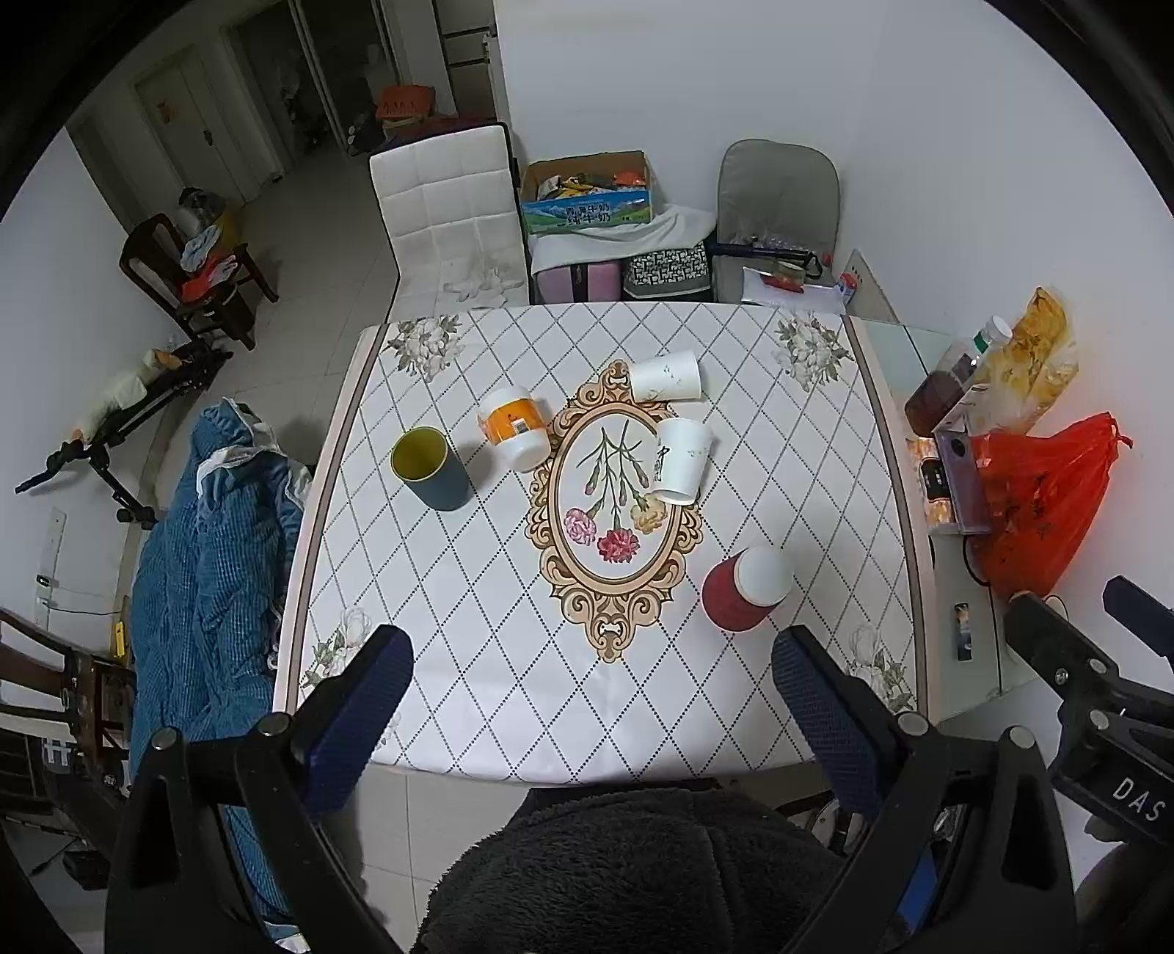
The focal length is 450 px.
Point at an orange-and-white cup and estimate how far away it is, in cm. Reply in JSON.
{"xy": [507, 415], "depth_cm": 51.9}
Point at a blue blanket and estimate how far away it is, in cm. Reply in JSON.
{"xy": [213, 564], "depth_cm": 74.9}
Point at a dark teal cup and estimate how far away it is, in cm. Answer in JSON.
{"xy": [425, 461], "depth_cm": 50.3}
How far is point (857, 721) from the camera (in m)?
0.068
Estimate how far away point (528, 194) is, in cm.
102.7
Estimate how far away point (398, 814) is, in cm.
95.3
